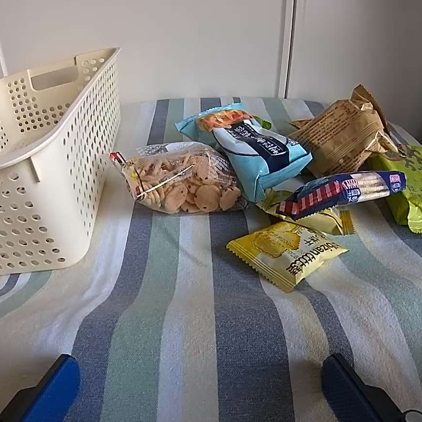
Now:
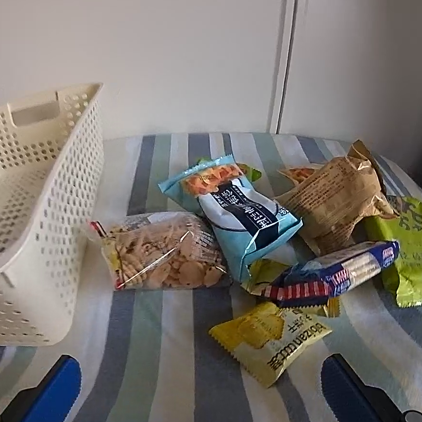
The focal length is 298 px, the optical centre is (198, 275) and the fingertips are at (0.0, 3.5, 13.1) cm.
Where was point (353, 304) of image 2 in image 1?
[366, 231]
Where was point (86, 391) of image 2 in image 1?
[100, 301]
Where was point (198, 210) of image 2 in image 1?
[213, 143]
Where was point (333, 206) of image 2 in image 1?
[340, 141]
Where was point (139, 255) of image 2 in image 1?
[157, 175]
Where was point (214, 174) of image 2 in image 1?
[227, 115]
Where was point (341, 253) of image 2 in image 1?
[349, 172]
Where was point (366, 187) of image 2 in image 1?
[370, 124]
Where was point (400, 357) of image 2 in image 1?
[418, 273]
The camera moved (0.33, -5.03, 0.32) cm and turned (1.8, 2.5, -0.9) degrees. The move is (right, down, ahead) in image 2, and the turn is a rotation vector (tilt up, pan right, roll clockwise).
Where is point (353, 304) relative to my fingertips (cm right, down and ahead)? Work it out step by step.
Match in image 1: (366, 231)
Lens distortion: too large to triangulate
Depth by eye ≈ 22.3 cm
Right of the camera ≈ 12.9 cm
Down from the camera ≈ 2.4 cm
From the fingertips = (right, down, depth) - fingertips = (12.9, 2.4, 22.3) - (0.0, 3.5, 13.1) = (12.9, -1.1, 9.2) cm
Between the fingers? no
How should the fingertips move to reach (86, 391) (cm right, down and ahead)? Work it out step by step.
Match in image 1: (100, 301)
Lens distortion: too large to triangulate
Depth by eye ≈ 15.8 cm
Right of the camera ≈ -6.6 cm
Down from the camera ≈ 6.9 cm
From the fingertips = (right, down, depth) - fingertips = (-6.6, 6.9, 15.8) - (0.0, 3.5, 13.1) = (-6.6, 3.4, 2.7) cm
Between the fingers? no
